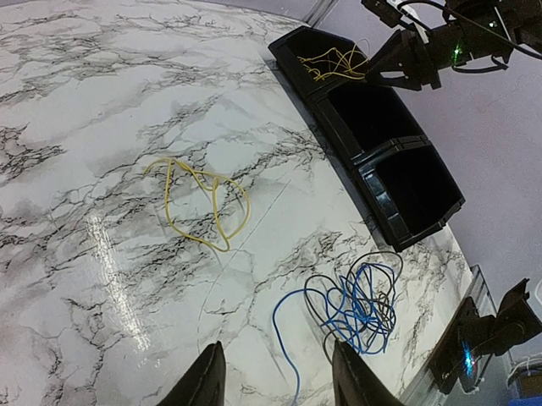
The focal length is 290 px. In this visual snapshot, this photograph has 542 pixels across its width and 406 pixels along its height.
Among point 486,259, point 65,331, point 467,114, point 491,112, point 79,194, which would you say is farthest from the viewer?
point 486,259

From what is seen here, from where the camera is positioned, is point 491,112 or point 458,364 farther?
point 491,112

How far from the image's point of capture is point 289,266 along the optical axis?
0.907 ft

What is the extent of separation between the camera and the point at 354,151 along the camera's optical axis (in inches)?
13.97

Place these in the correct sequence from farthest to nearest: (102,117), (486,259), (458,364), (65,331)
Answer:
(486,259) → (458,364) → (102,117) → (65,331)

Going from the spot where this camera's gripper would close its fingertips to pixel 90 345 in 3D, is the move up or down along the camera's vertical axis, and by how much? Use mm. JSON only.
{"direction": "down", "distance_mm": 46}

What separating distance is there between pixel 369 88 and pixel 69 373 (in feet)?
1.647

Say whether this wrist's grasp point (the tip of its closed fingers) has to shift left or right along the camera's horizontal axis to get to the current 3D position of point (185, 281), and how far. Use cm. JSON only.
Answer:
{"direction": "left", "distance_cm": 7.5}

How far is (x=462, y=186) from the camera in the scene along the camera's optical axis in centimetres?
50.3

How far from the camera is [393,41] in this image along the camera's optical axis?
1.087ft

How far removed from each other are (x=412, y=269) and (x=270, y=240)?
0.750ft

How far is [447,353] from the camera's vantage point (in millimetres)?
334

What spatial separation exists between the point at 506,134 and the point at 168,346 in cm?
61.4

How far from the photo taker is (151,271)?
8.28 inches

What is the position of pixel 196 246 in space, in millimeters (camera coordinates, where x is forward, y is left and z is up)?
(239, 69, -33)

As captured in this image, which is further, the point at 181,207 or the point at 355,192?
the point at 355,192

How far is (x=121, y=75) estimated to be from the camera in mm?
275

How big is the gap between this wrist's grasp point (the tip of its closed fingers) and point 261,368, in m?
0.149

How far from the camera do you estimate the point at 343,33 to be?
610 millimetres

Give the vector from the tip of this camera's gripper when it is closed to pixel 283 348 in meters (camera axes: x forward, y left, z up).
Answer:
(0.142, -0.005, -0.071)

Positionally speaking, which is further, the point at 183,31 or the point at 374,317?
the point at 183,31

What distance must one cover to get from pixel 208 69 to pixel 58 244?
287mm

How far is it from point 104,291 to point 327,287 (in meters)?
0.212

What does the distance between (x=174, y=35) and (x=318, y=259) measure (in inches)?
14.47

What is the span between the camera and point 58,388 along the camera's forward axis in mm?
133

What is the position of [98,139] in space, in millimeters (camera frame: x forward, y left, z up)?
(232, 170, 67)

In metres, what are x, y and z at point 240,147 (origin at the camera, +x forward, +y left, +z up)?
(0.315, 0.040, 0.069)
